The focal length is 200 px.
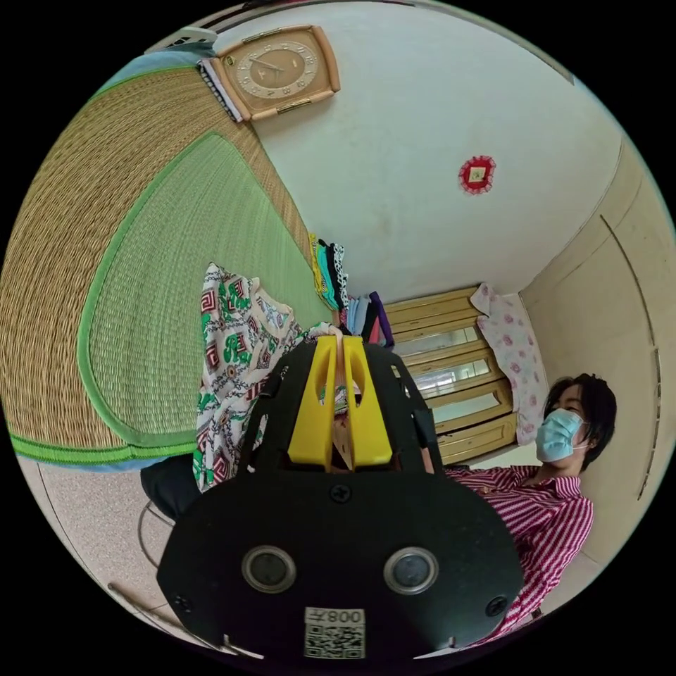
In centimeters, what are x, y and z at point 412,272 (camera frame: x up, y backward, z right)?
(73.6, -186.7, 71.5)

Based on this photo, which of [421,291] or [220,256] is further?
[421,291]

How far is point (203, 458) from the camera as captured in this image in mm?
227

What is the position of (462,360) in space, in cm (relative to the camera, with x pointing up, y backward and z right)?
(-18.7, -203.9, 139.2)

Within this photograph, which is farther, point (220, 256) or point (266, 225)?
point (266, 225)

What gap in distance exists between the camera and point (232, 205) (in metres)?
0.432

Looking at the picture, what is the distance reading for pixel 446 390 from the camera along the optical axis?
2.018 m

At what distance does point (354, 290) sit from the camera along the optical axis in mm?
2047

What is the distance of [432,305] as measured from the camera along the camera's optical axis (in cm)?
225.2

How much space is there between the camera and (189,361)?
0.867ft

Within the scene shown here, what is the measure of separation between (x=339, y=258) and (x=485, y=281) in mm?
2086

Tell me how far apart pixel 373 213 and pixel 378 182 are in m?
0.243

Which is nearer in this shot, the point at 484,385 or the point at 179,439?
the point at 179,439

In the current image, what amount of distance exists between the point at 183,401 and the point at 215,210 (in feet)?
1.475

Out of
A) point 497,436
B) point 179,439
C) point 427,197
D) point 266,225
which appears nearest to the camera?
point 179,439

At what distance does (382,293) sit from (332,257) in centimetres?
112.6

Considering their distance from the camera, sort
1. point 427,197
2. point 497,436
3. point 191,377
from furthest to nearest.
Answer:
point 497,436 > point 427,197 > point 191,377

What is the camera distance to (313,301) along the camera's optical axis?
43.13 inches

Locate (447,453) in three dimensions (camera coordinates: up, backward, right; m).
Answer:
(-1.197, -1.774, 1.147)

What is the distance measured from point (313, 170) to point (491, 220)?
57.76 inches

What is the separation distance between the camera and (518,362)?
5.675 ft

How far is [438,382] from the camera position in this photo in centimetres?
207.0

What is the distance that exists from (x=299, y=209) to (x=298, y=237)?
0.779 feet
